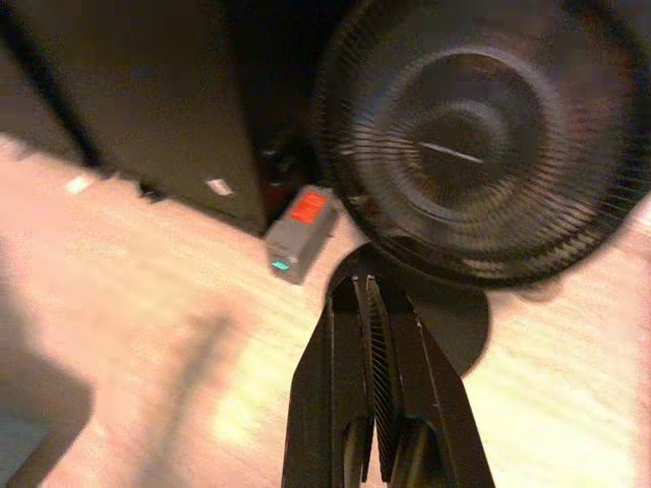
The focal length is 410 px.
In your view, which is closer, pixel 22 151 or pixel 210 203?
pixel 210 203

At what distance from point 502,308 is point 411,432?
2.670 ft

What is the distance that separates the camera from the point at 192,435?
2.234ft

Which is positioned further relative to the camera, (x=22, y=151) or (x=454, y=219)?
(x=22, y=151)

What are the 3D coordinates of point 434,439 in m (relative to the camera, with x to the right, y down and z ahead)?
(0.018, 0.032, 0.065)

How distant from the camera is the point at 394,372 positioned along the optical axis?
0.07 meters

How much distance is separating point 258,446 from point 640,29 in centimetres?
70.2

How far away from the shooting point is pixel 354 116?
477 millimetres

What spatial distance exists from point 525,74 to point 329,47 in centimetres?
19.0

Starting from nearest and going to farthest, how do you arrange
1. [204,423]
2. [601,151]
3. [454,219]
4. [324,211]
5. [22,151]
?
[601,151] < [454,219] < [204,423] < [324,211] < [22,151]

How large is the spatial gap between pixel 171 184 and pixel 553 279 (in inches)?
28.10

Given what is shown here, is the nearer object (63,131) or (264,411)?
(264,411)

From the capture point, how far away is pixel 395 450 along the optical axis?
74mm

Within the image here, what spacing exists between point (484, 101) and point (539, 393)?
547 mm

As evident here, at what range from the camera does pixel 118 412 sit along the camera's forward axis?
707mm

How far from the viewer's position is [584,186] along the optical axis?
0.39 m

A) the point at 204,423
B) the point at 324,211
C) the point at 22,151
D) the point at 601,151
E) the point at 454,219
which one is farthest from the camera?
the point at 22,151

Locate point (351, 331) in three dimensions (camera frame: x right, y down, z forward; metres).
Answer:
(0.005, 0.017, 0.078)

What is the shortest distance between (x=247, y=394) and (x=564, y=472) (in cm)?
52.3

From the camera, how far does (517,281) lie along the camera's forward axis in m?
0.45

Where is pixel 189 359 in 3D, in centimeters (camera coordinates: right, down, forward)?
(-24.5, 21.8, 75.3)

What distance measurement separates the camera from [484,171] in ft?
1.43

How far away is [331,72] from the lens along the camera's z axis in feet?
1.45
